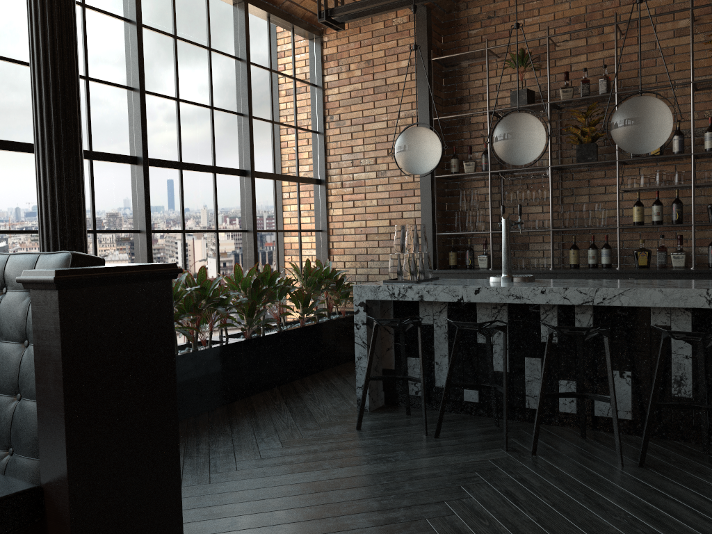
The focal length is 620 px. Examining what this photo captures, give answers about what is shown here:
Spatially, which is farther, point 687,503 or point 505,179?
point 505,179

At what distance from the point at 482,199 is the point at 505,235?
211 centimetres

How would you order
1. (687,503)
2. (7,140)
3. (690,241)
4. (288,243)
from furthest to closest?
(288,243) > (690,241) > (7,140) > (687,503)

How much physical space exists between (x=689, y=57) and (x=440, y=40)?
2324 millimetres

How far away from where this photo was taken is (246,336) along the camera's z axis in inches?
198

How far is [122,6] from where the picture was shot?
4584mm

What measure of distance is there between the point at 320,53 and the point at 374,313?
3.51m

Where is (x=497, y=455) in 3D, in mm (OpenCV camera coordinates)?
(782, 1043, 3407)

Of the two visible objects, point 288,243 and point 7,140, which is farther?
point 288,243

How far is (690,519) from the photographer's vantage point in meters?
2.58

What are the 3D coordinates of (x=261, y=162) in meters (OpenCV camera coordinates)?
(-0.91, -1.01, 5.93)

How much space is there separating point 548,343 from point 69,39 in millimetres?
2883

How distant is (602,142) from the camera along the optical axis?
222 inches

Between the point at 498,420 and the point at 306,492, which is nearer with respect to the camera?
the point at 306,492

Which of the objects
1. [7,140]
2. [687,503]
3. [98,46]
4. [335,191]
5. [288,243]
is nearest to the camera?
[687,503]

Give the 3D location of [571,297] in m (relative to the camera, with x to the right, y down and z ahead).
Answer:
(1.25, 0.18, 3.60)

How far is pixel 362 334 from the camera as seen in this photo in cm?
435

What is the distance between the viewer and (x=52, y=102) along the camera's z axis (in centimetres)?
271

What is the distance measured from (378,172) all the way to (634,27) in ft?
8.80

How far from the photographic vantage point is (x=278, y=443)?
12.2 ft

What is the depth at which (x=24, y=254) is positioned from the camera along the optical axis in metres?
2.13

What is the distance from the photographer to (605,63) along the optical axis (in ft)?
18.4

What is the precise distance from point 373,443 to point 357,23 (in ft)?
15.0
